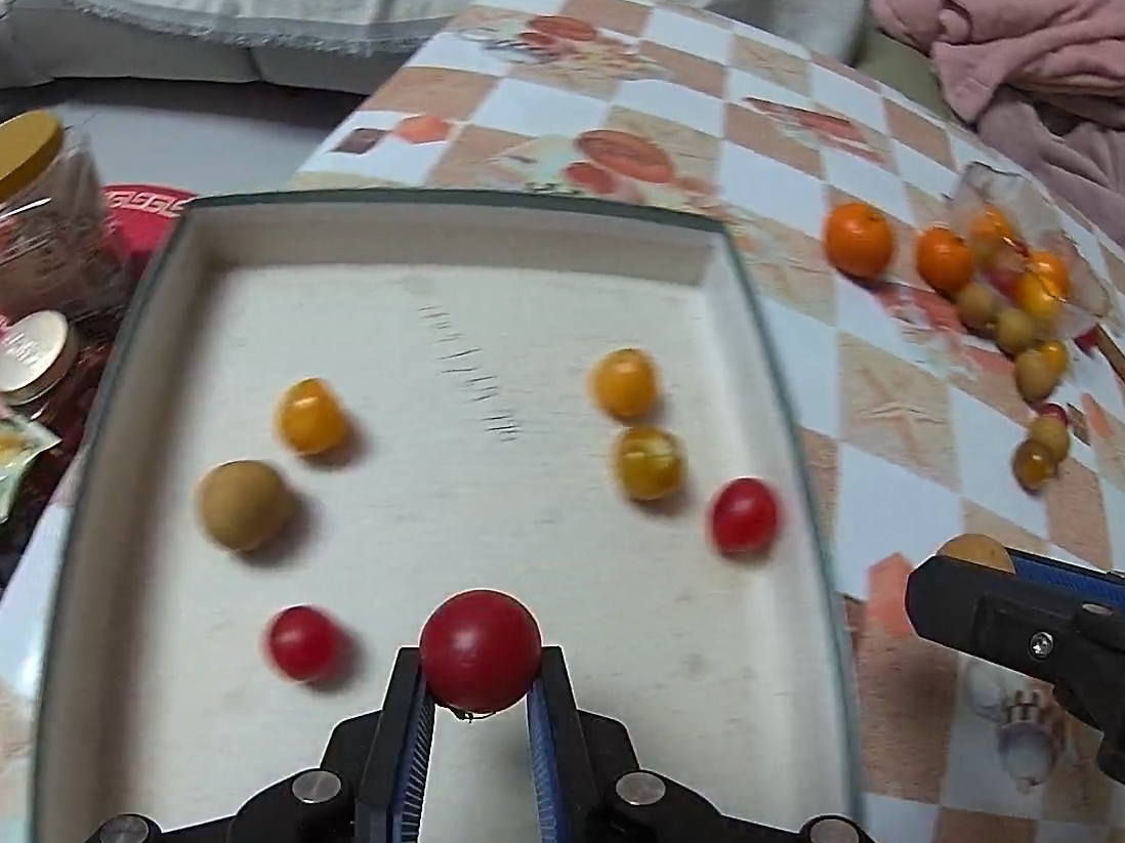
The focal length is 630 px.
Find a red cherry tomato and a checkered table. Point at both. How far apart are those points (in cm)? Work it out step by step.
Red cherry tomato: at (478, 650), depth ≈ 10.4 cm
Checkered table: at (927, 420), depth ≈ 22.5 cm
Gap in the image plane ≈ 20.5 cm
Depth gap = 22.5 - 10.4 = 12.1 cm
Distance = √(gap in the image plane² + depth gap²) = √(20.5² + 12.1²) = 23.8 cm
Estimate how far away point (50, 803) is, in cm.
11.7
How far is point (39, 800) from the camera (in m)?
0.11
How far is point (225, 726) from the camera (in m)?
0.15
